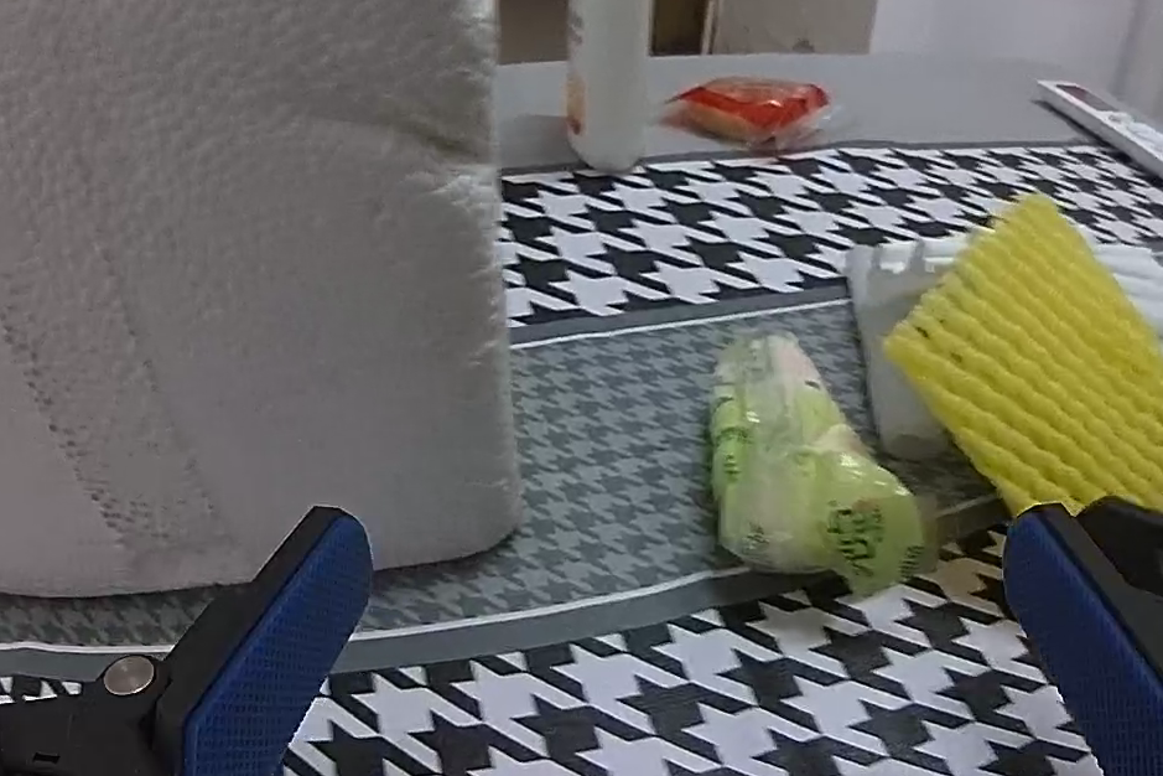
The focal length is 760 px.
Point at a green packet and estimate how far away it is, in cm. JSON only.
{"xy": [800, 496], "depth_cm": 16.5}
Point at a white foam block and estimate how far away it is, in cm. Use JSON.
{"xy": [125, 200], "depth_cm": 10.2}
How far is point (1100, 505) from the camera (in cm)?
13.4
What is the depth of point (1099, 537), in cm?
13.2
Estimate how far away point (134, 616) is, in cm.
14.9
